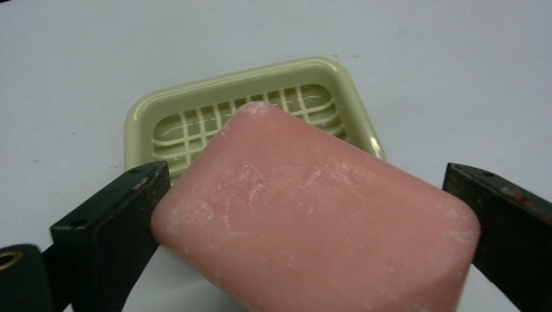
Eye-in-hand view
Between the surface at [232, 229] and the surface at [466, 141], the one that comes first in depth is the surface at [232, 229].
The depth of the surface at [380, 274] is 6.0 cm.
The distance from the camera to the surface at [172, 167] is 15.1 cm.
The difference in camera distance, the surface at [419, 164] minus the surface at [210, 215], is 9.2 cm.
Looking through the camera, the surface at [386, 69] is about 19.1 cm away.
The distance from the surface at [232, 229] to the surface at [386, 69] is 16.8 cm.
